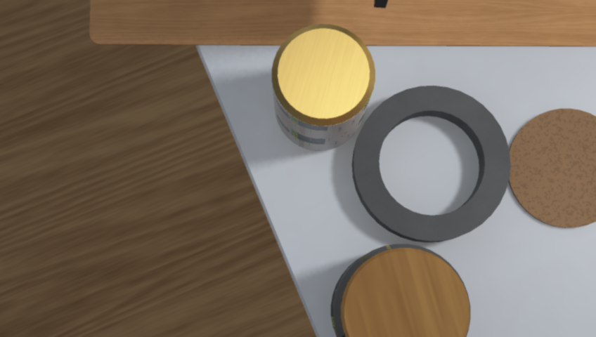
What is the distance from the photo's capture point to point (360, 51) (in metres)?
0.66

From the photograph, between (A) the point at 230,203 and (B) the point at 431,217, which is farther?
(A) the point at 230,203

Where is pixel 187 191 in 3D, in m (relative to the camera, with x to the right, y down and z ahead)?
(-0.172, 0.036, 1.625)

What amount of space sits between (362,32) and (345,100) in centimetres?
14.2

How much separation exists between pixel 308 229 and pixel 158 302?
0.88 metres

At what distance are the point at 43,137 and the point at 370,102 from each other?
968 mm

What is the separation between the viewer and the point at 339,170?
77.3 cm

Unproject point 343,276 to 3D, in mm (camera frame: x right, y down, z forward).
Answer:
(30, 73, 697)

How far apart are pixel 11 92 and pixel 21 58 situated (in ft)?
0.18

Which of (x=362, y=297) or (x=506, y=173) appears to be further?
(x=506, y=173)

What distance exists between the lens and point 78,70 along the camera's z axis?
164.8cm

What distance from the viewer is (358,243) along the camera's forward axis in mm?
766

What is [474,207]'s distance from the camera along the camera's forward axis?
746 millimetres

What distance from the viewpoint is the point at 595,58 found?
0.78 m

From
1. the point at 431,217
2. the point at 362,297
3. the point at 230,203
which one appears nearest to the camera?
the point at 362,297

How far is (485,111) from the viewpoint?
29.69 inches

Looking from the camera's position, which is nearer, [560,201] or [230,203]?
[560,201]

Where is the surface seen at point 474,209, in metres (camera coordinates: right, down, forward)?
(0.126, 0.029, 0.746)

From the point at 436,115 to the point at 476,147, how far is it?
0.123 feet

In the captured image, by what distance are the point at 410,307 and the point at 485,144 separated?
0.496 ft

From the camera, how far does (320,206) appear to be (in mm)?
770

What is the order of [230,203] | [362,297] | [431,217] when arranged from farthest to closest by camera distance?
1. [230,203]
2. [431,217]
3. [362,297]

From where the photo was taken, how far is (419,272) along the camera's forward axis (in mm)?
667
